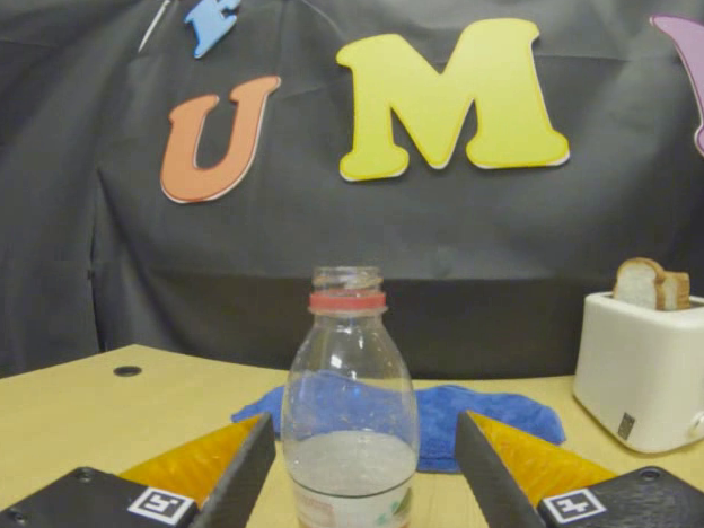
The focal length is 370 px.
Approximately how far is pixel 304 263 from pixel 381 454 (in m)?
0.51

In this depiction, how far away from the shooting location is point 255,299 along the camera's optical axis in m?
0.68

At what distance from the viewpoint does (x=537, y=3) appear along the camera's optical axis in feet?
1.41

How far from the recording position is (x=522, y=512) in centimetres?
6.4

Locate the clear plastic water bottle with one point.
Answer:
(351, 432)

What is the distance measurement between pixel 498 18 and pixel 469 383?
2.314 feet

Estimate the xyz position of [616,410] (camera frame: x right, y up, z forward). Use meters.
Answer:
(0.280, -0.180, 0.285)

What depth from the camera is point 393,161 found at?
1.825 ft

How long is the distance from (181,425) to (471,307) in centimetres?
44.0

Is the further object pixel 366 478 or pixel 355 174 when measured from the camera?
pixel 355 174

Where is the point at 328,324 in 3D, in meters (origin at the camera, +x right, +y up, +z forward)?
(-0.010, -0.028, 0.149)

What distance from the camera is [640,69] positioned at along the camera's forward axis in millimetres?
344

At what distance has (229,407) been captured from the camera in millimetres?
456

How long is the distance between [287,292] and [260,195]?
219 millimetres

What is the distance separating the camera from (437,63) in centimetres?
51.8

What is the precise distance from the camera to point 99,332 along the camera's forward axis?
37.61 inches

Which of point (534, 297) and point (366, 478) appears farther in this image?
point (534, 297)

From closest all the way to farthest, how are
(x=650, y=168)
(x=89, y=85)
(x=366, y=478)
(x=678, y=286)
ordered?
(x=366, y=478)
(x=678, y=286)
(x=650, y=168)
(x=89, y=85)
